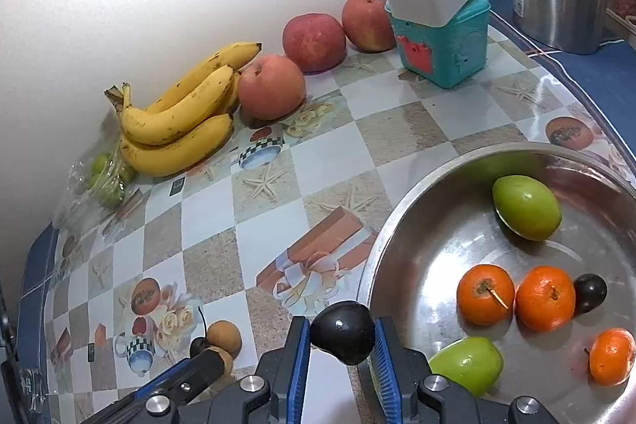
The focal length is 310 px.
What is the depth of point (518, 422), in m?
0.058
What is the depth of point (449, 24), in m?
0.188
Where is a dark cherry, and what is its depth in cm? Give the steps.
Location: (342, 331)
Opposite edges: (330, 354), (361, 304)
Size in the image = sqrt((361 - 330)**2 + (354 - 304)**2) = 59 px
Real size ~ 2.4 cm
Depth = focal length * real size / size in the image = 310 * 2.4 / 59 = 12.6 cm
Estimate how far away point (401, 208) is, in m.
0.193
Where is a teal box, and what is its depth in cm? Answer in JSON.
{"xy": [441, 46], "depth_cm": 21.3}
